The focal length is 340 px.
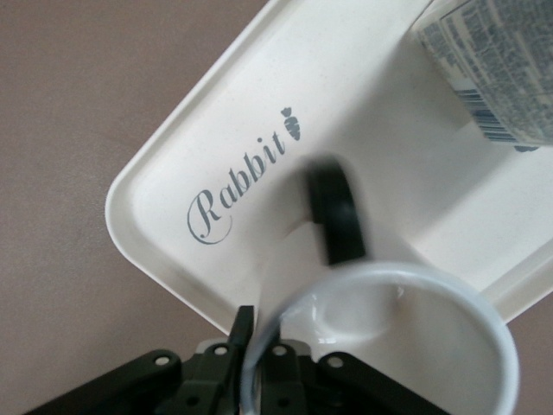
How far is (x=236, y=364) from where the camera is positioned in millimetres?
121

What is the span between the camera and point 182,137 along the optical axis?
17.0 cm

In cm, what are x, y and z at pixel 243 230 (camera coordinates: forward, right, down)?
(18.8, -2.0, 1.1)

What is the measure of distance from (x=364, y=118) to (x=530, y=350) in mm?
199

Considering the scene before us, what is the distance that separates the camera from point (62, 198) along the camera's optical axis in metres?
0.18

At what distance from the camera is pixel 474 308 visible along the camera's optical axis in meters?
0.13

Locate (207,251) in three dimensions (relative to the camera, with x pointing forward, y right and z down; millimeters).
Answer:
(191, -41, 23)

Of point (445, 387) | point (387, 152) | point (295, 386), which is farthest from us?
point (387, 152)

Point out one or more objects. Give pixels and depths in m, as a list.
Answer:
- cup [407, 338]: 0.184 m
- black handle [334, 212]: 0.118 m

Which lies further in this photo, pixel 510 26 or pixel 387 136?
pixel 387 136

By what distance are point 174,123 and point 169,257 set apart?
0.07 meters

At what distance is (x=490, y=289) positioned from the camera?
205 millimetres

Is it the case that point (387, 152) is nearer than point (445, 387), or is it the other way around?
point (445, 387)

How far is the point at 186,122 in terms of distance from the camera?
16.8 centimetres

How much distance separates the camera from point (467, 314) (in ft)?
0.45

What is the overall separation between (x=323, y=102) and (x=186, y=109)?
2.69 inches

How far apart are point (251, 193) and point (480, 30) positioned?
119 mm

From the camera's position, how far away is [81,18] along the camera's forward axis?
0.15 meters
